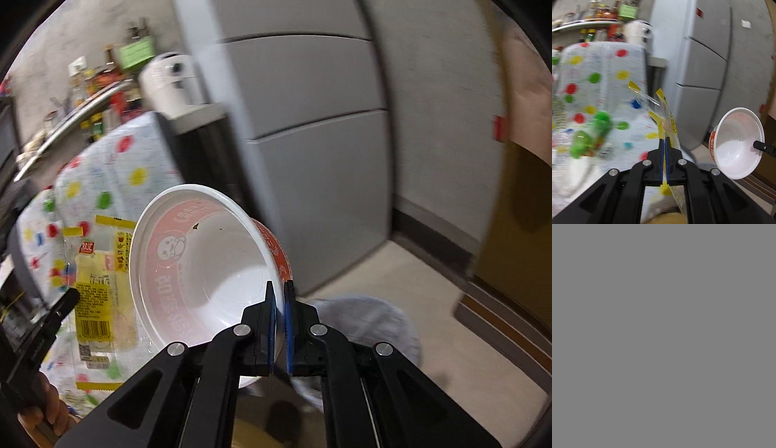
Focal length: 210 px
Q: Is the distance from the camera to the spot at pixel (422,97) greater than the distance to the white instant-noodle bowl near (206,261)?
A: Yes.
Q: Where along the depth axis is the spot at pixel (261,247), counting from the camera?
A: About 0.103 metres.
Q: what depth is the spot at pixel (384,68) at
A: About 0.545 metres.
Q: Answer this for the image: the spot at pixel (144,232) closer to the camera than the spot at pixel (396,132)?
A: Yes.
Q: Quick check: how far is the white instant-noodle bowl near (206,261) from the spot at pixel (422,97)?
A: About 0.815 metres.
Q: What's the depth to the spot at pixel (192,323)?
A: About 0.170 metres.
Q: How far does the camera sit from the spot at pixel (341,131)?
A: About 0.551 metres.
